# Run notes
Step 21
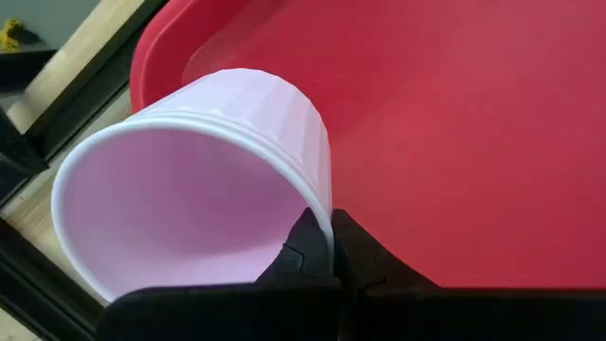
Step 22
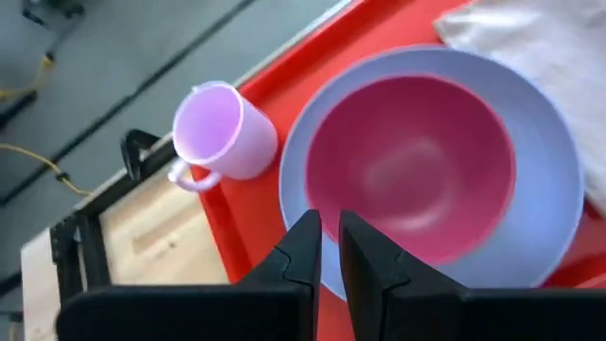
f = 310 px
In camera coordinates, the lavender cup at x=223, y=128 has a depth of three hundred sixty-five millimetres.
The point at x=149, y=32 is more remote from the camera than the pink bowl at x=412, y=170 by one thousand seven hundred thirty-nine millimetres.
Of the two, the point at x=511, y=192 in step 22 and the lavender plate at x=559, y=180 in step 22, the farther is the lavender plate at x=559, y=180 in step 22.
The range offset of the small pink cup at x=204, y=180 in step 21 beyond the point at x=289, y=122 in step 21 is thirty-six millimetres.
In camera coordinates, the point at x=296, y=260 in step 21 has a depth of sixty-nine millimetres.
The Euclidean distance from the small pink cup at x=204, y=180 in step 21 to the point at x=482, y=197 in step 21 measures one hundred seventy-two millimetres.
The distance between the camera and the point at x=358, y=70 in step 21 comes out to one hundred seventy-eight millimetres.
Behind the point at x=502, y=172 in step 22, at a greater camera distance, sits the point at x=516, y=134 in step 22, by sixty-two millimetres.
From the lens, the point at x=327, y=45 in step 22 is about three hundred seventy-two millimetres away.
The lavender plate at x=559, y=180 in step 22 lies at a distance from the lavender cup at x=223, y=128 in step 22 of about three hundred twenty-eight millimetres.
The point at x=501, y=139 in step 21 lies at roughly one hundred eighty-one millimetres from the camera.
